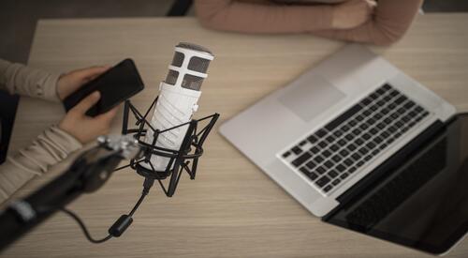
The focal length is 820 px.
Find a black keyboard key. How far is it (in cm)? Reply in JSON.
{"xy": [343, 117], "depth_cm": 156.7}
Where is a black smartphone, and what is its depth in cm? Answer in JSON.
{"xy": [109, 88], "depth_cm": 152.5}
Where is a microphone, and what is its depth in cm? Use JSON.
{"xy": [177, 100], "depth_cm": 115.8}
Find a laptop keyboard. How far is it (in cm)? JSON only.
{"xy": [355, 137], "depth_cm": 153.7}
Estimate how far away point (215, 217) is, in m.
1.442
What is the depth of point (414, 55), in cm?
166.6
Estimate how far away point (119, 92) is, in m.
1.514
